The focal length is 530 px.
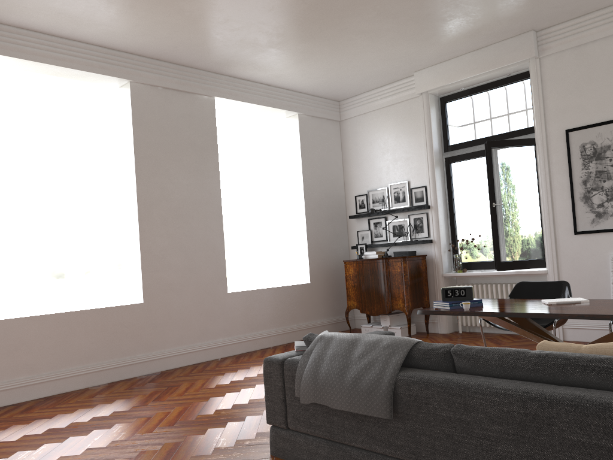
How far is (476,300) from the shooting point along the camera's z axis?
4693mm

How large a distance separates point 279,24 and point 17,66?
2985mm

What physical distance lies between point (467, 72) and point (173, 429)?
604 cm

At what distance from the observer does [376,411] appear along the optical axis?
280cm

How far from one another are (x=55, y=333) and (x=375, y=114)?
5824mm

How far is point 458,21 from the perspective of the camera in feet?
21.0

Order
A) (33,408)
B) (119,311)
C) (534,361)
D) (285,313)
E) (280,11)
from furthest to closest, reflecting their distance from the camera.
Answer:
(285,313)
(119,311)
(280,11)
(33,408)
(534,361)

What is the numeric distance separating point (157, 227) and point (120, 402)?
234 cm

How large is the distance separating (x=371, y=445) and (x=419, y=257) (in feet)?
17.5

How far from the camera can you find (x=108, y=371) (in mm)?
6187

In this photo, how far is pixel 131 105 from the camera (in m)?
6.65

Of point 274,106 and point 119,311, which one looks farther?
point 274,106

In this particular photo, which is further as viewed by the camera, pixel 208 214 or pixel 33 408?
pixel 208 214

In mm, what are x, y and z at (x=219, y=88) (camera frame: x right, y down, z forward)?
(-1232, -2173, 7559)

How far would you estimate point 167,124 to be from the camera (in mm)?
6991

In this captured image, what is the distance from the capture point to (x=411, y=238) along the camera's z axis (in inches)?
329

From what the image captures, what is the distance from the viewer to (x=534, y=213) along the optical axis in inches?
281

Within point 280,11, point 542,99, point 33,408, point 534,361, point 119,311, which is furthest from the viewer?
point 542,99

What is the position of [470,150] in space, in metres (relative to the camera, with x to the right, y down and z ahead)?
(2.45, -1.35, 7.91)

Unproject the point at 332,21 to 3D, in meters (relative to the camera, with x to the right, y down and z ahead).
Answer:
(0.30, -2.55, 6.16)

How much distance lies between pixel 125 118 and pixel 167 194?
1.08 meters

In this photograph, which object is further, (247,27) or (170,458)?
(247,27)

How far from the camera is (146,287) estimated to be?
261 inches
